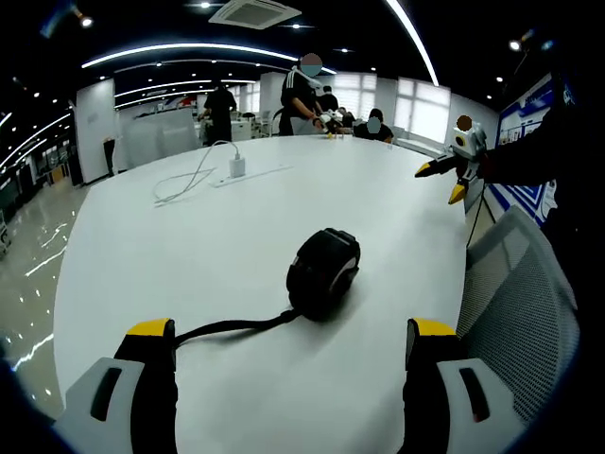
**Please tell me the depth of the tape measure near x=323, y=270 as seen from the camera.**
0.171 metres

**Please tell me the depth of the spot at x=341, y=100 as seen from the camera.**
4.791 metres

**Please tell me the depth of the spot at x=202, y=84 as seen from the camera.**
4.479 metres

